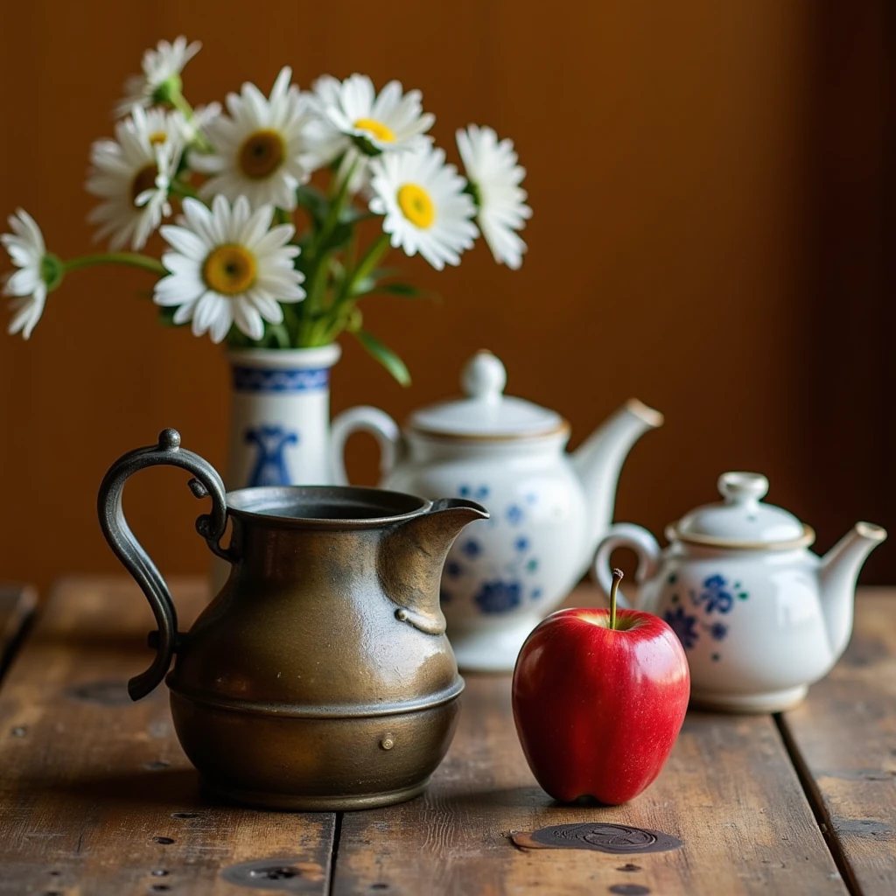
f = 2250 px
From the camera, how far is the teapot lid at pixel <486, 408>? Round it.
The teapot lid at pixel <486, 408> sits about 126 centimeters away.
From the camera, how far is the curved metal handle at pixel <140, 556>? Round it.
The curved metal handle at pixel <140, 556> sits about 101 centimeters away.
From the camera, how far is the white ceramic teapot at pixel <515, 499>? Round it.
The white ceramic teapot at pixel <515, 499> sits about 122 centimeters away.
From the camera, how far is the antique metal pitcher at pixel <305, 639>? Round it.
The antique metal pitcher at pixel <305, 639> sits about 98 centimeters away.
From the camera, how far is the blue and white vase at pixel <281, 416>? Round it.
The blue and white vase at pixel <281, 416> sits about 123 centimeters away.
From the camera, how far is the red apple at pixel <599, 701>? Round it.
The red apple at pixel <599, 701> sits about 99 centimeters away.
